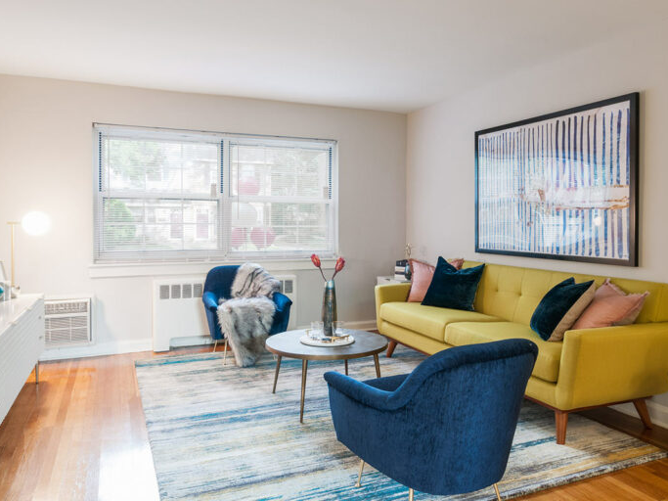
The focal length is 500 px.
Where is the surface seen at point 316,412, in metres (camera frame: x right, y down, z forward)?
(-0.11, 1.04, 3.21)

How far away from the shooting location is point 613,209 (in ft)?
11.3

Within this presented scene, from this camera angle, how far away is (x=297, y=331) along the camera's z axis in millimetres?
3666

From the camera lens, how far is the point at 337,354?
3.02 meters

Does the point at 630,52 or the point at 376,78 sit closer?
the point at 630,52

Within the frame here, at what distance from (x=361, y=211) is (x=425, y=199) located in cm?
73

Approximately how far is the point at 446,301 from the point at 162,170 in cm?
297

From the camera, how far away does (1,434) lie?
287 centimetres

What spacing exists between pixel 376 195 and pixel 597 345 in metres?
3.34

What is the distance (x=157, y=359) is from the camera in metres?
4.46

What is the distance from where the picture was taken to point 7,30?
3306 mm

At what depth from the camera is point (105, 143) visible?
4.65 metres

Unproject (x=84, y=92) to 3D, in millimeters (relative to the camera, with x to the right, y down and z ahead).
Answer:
(-2271, -1438, 4505)

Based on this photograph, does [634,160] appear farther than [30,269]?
No

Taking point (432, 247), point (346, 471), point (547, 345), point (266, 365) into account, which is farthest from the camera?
point (432, 247)

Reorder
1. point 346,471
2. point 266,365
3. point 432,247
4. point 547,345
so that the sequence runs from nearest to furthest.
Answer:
point 346,471 → point 547,345 → point 266,365 → point 432,247

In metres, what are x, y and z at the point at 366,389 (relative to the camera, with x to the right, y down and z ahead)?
(0.13, 0.57, 2.03)

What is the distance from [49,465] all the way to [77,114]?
125 inches

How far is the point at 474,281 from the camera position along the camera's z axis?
14.1 ft

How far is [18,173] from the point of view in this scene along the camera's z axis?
432 cm

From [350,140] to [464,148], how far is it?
1292 mm

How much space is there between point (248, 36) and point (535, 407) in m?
3.18

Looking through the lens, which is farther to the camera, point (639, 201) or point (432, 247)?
point (432, 247)
